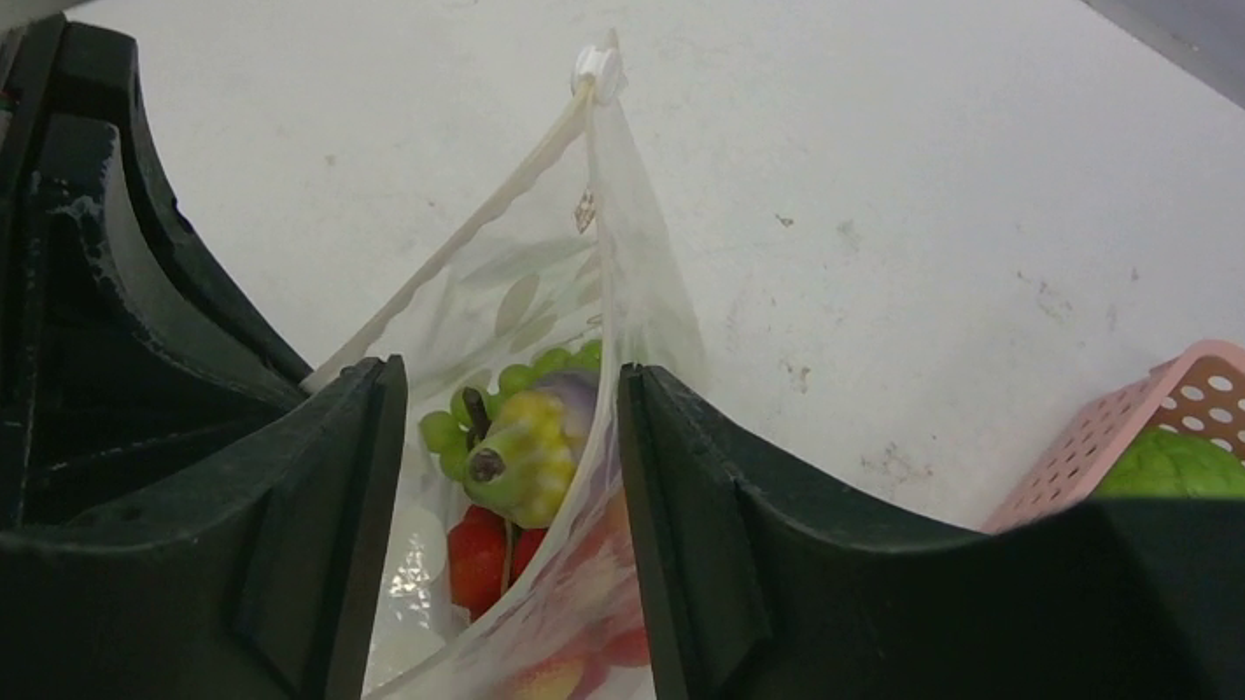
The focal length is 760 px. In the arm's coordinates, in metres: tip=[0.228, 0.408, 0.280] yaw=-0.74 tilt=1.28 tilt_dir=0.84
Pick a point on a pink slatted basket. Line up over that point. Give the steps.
Pink slatted basket: pixel (1202, 398)
Going straight down, the gripper lands at: (529, 519)
Gap right in the image: about 0.320 m
Gap up in the image: about 0.048 m
Image right, in the arm's axes = (cos(yaw), sin(yaw)) = (cos(-0.74), sin(-0.74)) = (0.738, -0.674)
Image up, in the arm's axes = (-sin(yaw), cos(yaw)) = (0.674, 0.738)
Move = gap right * image right + gap up * image up = 0.320 * (0.738, -0.674) + 0.048 * (0.674, 0.738) = (0.269, -0.180) m
New position = tip + move = (0.228, 0.408) + (0.269, -0.180) = (0.497, 0.228) m
Distance to move = sqrt(0.269^2 + (-0.180)^2) = 0.324 m
Already lined up (within 0.02 m)? 0.324 >= 0.02, so no
